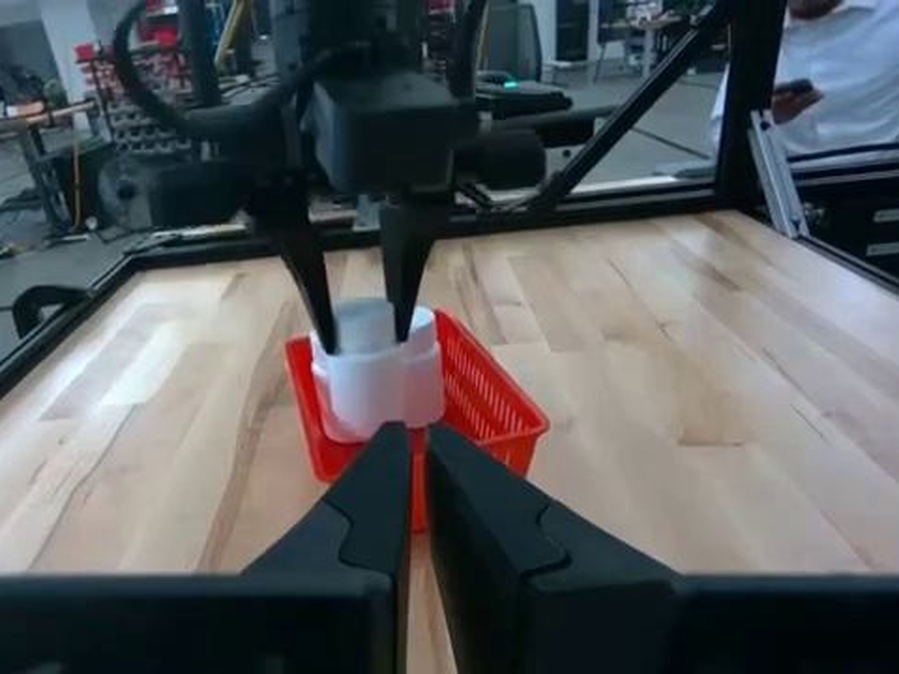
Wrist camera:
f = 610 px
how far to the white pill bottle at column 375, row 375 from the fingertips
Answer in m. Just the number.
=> 0.220
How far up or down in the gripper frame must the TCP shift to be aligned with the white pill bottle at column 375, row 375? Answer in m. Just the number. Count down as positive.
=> 0.074
